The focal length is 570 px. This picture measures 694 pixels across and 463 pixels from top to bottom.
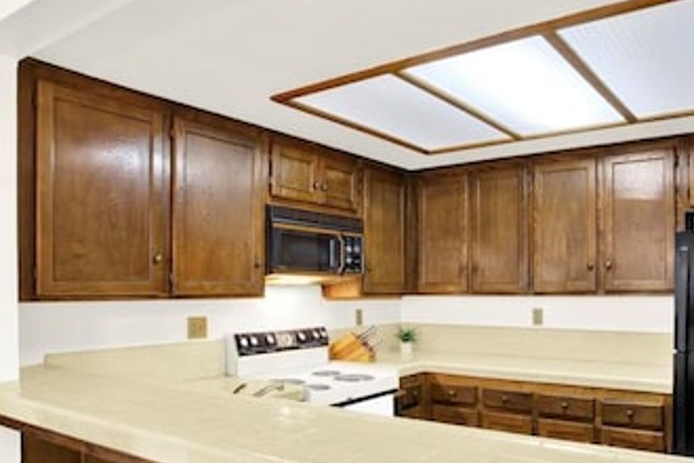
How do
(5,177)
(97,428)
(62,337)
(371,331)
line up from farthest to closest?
1. (371,331)
2. (62,337)
3. (5,177)
4. (97,428)

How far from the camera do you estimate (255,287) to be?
294 centimetres

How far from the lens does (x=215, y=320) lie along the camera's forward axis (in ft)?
9.97

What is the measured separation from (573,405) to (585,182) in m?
1.30

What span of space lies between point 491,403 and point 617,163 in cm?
157

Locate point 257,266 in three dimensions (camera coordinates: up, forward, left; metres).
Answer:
(-0.20, 2.95, 0.43)

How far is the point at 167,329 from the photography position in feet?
9.30

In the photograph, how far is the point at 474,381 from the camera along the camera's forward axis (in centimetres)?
328

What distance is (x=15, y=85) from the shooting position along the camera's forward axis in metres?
2.11

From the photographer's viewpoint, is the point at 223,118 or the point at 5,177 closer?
the point at 5,177

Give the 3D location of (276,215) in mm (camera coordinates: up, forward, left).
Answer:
(60, 3058, 345)

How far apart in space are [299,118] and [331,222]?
2.22ft

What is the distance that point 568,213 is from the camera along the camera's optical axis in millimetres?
3295

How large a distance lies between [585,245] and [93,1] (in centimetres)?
266

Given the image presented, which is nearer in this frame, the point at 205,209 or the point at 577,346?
the point at 205,209

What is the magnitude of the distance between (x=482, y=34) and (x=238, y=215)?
59.5 inches

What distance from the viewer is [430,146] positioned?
3.33 meters

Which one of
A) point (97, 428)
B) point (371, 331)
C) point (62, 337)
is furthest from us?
point (371, 331)

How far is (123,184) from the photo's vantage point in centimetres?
251

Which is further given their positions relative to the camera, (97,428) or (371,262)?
(371,262)

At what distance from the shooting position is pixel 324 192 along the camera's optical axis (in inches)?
133

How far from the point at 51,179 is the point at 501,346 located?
109 inches

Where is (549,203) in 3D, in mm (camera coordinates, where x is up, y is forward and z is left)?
(161, 3371, -1254)
